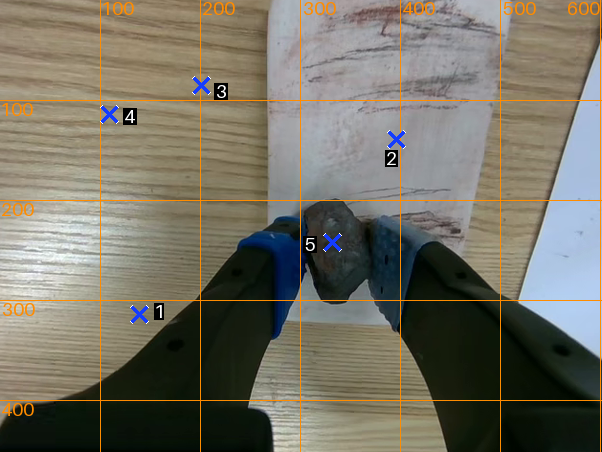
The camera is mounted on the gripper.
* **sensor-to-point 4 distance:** 113 mm
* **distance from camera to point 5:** 117 mm
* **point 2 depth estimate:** 99 mm
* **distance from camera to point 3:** 109 mm
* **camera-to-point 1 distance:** 140 mm
